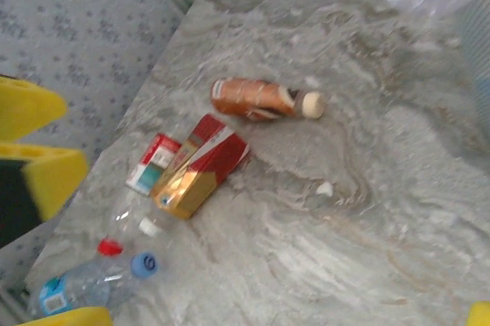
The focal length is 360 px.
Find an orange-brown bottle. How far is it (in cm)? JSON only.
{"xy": [245, 98], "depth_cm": 48.4}
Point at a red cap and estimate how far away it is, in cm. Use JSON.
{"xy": [108, 247], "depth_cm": 50.0}
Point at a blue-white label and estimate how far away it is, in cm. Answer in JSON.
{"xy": [51, 298], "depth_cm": 46.7}
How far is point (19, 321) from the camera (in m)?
0.596
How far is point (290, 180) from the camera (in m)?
0.450
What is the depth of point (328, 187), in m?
0.419
